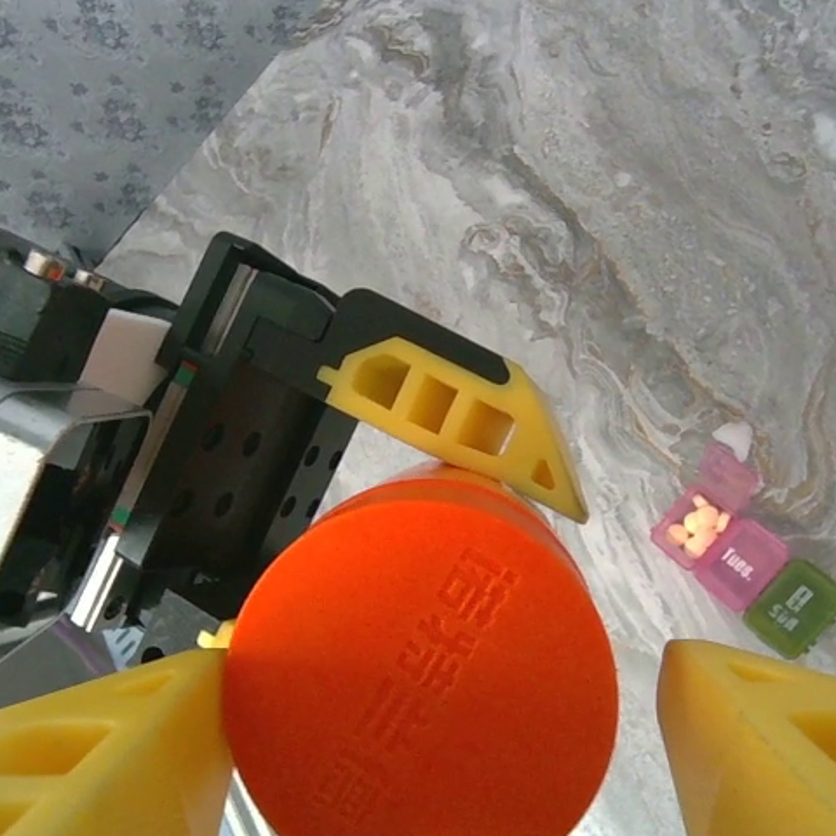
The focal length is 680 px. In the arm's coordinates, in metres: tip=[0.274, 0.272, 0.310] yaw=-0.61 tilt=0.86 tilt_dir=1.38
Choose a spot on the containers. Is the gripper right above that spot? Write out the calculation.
Containers: at (748, 554)
Spot straight below the gripper: (450, 676)
Error right in the picture ≈ 0.033 m
Error up in the picture ≈ 0.044 m
Picture right, in the arm's axes = (cos(yaw), sin(yaw)) = (cos(-0.61), sin(-0.61)) = (0.820, -0.573)
Picture up, in the arm's axes = (-sin(yaw), cos(yaw)) = (0.573, 0.820)
Move = error right × picture right + error up × picture up = 0.033 × (0.820, -0.573) + 0.044 × (0.573, 0.820) = (0.052, 0.017) m
Goal = tip + move = (0.274, 0.272) + (0.052, 0.017) = (0.326, 0.289) m
Distance to move = √(0.052² + 0.017²) = 0.055 m
Lined up (within 0.02 m)? 0.055 ≥ 0.02, so no
